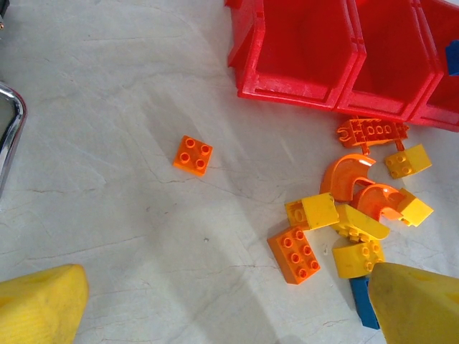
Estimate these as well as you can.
Which direction, right or left, gets the orange six-stud brick at (295,254) over to the orange four-stud brick at (193,155)? left
Down or up in the picture: which way must the orange six-stud brick at (295,254) go to end up at the orange four-stud brick at (193,155)? up
With the gripper fingers opening to 10 millimetres, is the orange four-stud brick at (193,155) too wide to fit between them? Return a boolean. true
